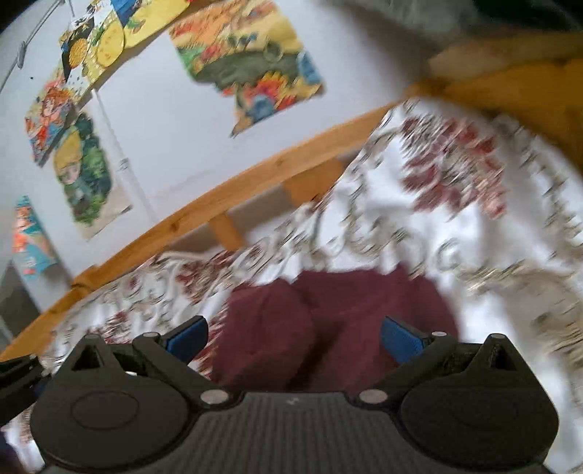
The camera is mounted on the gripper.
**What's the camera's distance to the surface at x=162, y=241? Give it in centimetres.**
59.8 centimetres

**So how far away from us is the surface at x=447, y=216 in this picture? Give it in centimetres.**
24.1 centimetres

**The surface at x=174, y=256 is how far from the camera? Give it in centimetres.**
60.4 centimetres

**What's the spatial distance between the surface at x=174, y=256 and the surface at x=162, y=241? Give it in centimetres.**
4.8 centimetres

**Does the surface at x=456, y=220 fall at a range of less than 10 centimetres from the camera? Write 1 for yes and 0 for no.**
0

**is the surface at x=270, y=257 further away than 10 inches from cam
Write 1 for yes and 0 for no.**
1

